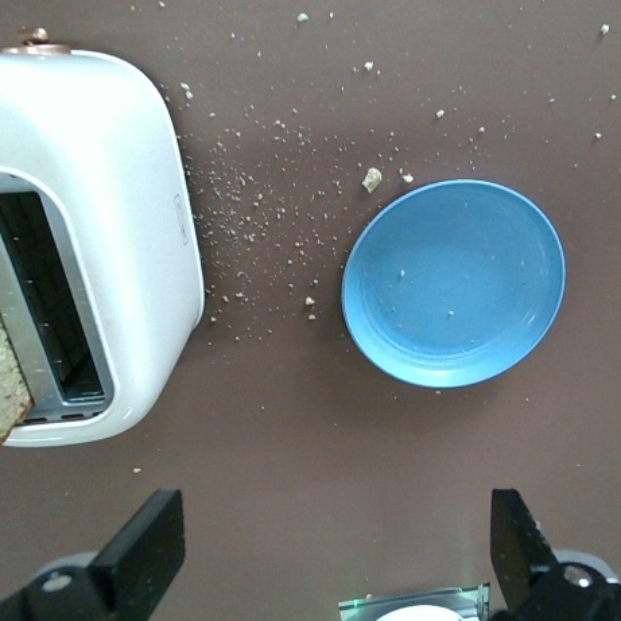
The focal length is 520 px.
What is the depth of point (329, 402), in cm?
52.1
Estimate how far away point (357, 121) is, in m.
0.410
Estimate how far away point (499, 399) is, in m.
0.542
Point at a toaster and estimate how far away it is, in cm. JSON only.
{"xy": [61, 175], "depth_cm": 25.4}
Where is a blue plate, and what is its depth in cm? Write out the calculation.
Pixel: (455, 271)
Opposite edges: (374, 363), (533, 204)
Span in the image = sqrt((533 - 374)^2 + (363 - 204)^2) = 225 px
Physical span: about 19.5 cm
Depth = focal length * physical span / span in the image = 520 * 19.5 / 225 = 45.1 cm
